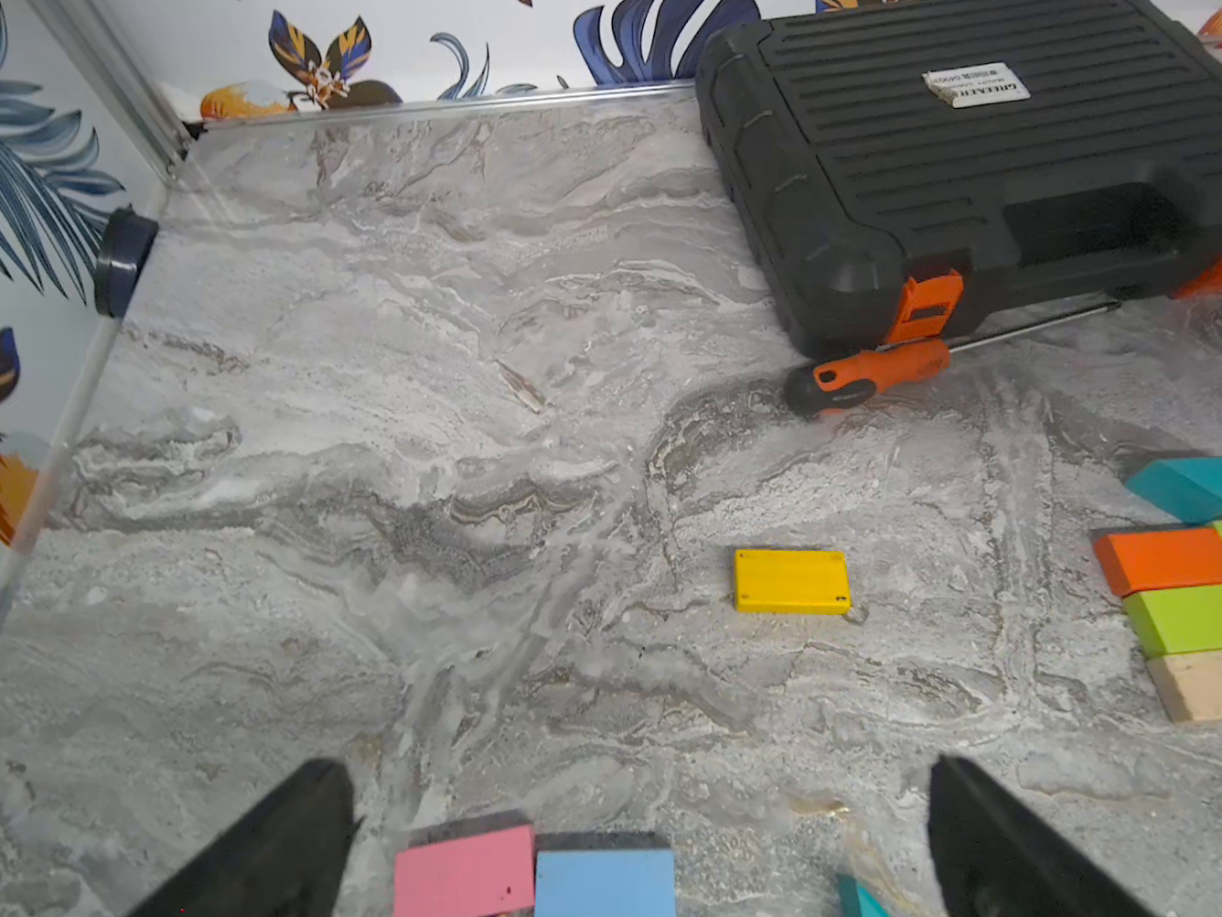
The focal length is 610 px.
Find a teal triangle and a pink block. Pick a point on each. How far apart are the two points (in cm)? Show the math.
Teal triangle: pixel (1193, 487), depth ≈ 33.7 cm
Pink block: pixel (473, 876), depth ≈ 27.1 cm
Offset across the image ≈ 40.9 cm
Depth offset = 33.7 - 27.1 = 6.6 cm
Distance = sqrt(offset across the image^2 + depth offset^2) = sqrt(40.9^2 + 6.6^2) = 41.4 cm
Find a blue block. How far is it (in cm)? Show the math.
Location: (601, 891)
Edges: (535, 894), (674, 893)
Apparent span = sqrt((674 - 535)^2 + (894 - 893)^2) = 139 px
Actual span ≈ 6.0 cm
Depth = focal length * actual span / apparent span = 610 * 6.0 / 139 = 26.3 cm
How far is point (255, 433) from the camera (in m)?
0.40
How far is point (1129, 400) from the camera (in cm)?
39.4
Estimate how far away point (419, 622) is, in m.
0.34
